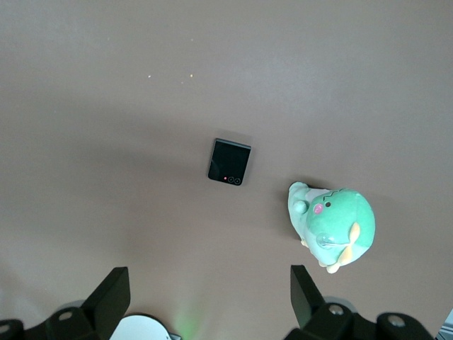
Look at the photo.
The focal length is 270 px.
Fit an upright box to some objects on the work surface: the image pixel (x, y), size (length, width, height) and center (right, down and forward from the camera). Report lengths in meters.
- green plush toy: [337, 227], [0.117, 0.092, 0.182], [0.169, 0.070, 0.477] m

